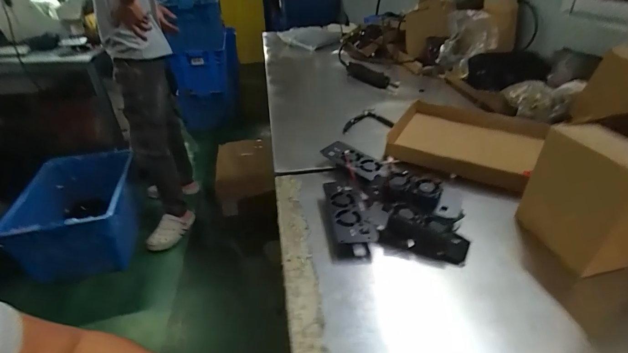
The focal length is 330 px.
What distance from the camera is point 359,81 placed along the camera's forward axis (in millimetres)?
1091

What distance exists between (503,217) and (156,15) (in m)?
1.450

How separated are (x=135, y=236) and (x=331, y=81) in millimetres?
1187

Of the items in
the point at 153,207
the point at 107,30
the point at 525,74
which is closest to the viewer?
the point at 525,74

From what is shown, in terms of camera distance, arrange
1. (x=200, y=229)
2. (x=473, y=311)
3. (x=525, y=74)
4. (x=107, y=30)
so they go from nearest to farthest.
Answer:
(x=473, y=311)
(x=525, y=74)
(x=107, y=30)
(x=200, y=229)

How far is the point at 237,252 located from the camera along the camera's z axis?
1.597 meters

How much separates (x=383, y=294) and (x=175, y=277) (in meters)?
1.402

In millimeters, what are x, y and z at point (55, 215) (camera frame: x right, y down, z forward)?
(-1290, 197, 1659)

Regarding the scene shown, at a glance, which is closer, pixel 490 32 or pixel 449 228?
pixel 449 228

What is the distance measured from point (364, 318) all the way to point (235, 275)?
1301mm

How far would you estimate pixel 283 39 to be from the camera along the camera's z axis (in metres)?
1.530

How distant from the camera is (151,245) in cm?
157.9

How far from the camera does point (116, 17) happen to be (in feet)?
3.986

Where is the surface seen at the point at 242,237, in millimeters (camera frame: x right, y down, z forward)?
(-351, 299, 1625)

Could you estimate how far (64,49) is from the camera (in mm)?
1605

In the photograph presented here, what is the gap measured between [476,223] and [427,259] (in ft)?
0.365

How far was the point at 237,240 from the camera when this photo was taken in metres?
1.621

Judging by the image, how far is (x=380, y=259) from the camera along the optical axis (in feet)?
1.434

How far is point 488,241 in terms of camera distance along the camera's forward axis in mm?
466

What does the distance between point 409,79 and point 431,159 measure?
67.7 cm

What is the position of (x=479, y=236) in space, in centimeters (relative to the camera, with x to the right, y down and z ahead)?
(23.6, 8.5, 47.3)

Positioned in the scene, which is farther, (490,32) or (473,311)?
(490,32)
